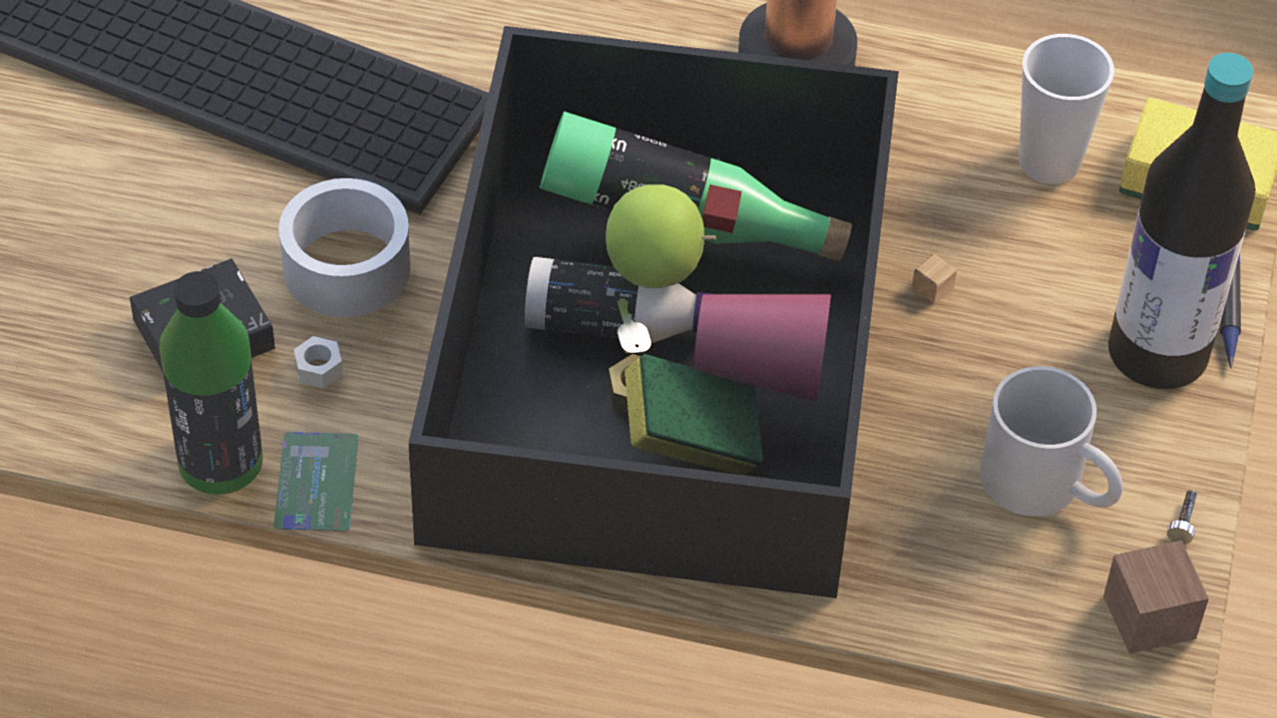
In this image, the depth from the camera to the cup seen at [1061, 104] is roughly 2.27 m.
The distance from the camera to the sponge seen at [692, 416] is 2.13 m.
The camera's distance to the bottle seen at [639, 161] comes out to 2.22 m.
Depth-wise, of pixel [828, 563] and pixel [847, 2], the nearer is pixel [828, 563].
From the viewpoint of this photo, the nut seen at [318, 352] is 2.22 m away.
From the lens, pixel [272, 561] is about 3.04 m away.
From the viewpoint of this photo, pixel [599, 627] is 3.00 m away.
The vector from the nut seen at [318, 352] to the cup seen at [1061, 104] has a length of 0.59 m.
